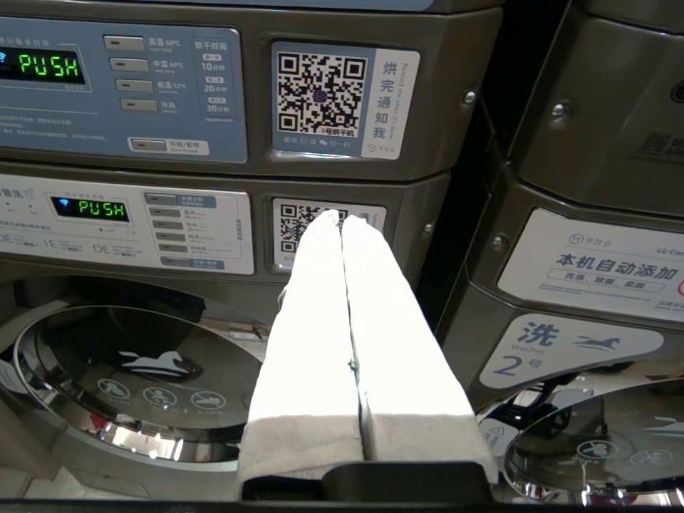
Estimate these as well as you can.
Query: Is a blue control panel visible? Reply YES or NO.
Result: YES
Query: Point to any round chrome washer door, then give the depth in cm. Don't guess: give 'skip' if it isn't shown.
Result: 140,370, 67 centimetres
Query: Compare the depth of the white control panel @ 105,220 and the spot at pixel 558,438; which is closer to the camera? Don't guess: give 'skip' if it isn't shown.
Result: white control panel @ 105,220
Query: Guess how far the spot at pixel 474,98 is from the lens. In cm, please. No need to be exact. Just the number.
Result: 38
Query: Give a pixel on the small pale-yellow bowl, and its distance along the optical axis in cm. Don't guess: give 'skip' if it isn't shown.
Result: skip
